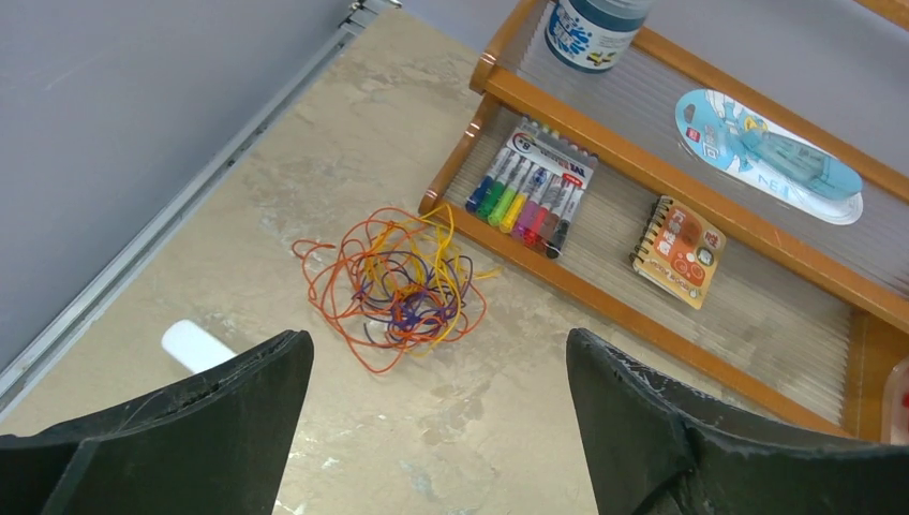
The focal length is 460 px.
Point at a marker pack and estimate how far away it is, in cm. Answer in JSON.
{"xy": [528, 192], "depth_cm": 45.3}
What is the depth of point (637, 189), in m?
0.508
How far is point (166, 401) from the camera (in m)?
0.085
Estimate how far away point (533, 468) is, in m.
0.388
